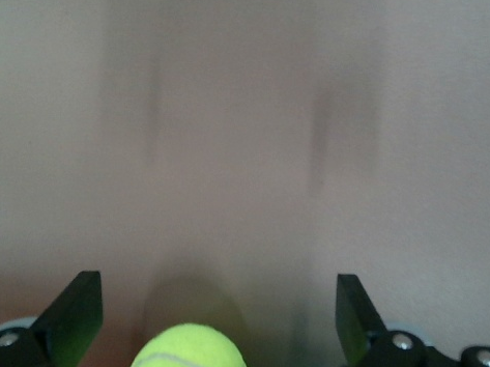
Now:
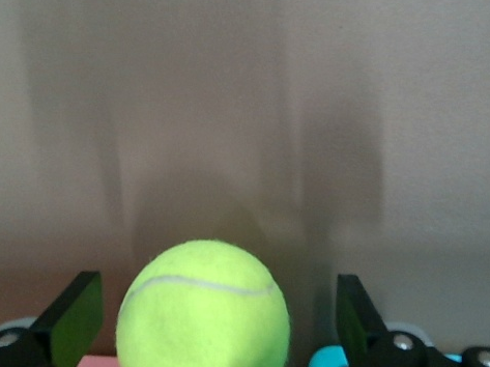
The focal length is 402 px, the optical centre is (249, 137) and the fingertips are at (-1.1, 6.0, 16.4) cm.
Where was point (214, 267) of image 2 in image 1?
[202, 353]
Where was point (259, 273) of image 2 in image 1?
[234, 360]
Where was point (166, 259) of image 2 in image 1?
[168, 339]
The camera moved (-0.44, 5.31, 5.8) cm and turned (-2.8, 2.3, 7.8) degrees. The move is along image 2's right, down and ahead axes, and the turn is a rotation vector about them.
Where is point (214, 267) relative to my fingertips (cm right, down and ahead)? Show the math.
Match in image 1: (202, 353)
Lens distortion: small
With the camera's turn undone = (202, 353) rotated by (2.8, -2.3, -7.8) degrees = (215, 334)
Disparity in y = 334 - 267 = 67 px
Pixels from centre = 334 - 137 = 197 px
Depth = (focal length × move down - pixels from centre × move ahead) / disparity = (402 × 5.31 - 197 × 5.8) / 67 = (2134.62 - 1142.6) / 67 = 992.02 / 67 = 14.8 cm
Right of the camera = (x - centre x) × depth / focal length = (214 - 249) × 14.8 / 402 = -1.3 cm
Down from the camera = (y - centre y) × depth / focal length = (267 - 137) × 14.8 / 402 = 4.8 cm
Offset = (right, down, depth) - fingertips = (-1.3, 4.8, 14.8) - (-1.1, 6.0, 16.4) = (-0.2, -1.2, -1.6) cm
If I closed now, would that point be between the fingertips? maybe
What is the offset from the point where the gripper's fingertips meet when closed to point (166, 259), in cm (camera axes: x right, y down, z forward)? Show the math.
Match in image 1: (168, 339)
Lens distortion: small
With the camera's turn undone = (168, 339) rotated by (2.8, -2.3, -7.8) degrees = (180, 326)
Disparity in y = 326 - 259 = 67 px
Pixels from centre = 326 - 137 = 189 px
Depth = (focal length × move down - pixels from centre × move ahead) / disparity = (402 × 5.31 - 189 × 5.8) / 67 = (2134.62 - 1096.2) / 67 = 1038.42 / 67 = 15.5 cm
Right of the camera = (x - centre x) × depth / focal length = (166 - 249) × 15.5 / 402 = -3.2 cm
Down from the camera = (y - centre y) × depth / focal length = (259 - 137) × 15.5 / 402 = 4.7 cm
Offset = (right, down, depth) - fingertips = (-3.2, 4.7, 15.5) - (-1.1, 6.0, 16.4) = (-2.1, -1.3, -0.9) cm
If I closed now, would that point be between the fingertips? maybe
